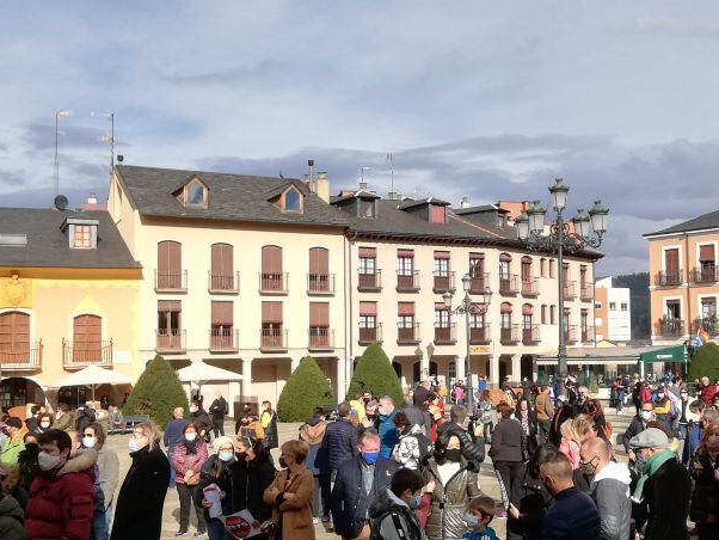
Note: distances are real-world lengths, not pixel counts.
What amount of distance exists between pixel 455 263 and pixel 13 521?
149 ft

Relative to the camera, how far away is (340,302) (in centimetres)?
4710

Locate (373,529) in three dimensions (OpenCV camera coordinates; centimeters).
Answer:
(10, 179, 636)

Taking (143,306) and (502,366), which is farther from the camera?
(502,366)

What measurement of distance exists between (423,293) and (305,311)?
711 centimetres

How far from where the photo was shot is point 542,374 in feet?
178

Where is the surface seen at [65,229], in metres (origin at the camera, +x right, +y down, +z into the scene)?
(-13.30, -1.79, 43.33)

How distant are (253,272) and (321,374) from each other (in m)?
10.5

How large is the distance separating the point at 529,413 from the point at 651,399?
721cm

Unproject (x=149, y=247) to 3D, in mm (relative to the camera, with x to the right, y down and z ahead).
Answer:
(-9440, -976, 42952)

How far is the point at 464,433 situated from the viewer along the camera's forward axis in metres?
8.67

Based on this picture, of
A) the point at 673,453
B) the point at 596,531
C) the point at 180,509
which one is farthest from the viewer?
the point at 180,509

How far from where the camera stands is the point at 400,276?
162 feet

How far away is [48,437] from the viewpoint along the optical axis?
23.1ft

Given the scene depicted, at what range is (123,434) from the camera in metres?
32.5

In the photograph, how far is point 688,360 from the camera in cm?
3866

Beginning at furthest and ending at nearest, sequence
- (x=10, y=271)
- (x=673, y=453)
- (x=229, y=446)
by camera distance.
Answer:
(x=10, y=271), (x=229, y=446), (x=673, y=453)

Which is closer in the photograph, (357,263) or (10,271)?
(10,271)

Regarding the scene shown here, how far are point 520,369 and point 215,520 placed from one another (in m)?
44.6

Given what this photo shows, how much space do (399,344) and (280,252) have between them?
8151mm

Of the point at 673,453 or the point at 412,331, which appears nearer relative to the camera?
the point at 673,453

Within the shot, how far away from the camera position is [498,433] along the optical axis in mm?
11592

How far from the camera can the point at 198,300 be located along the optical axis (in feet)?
143
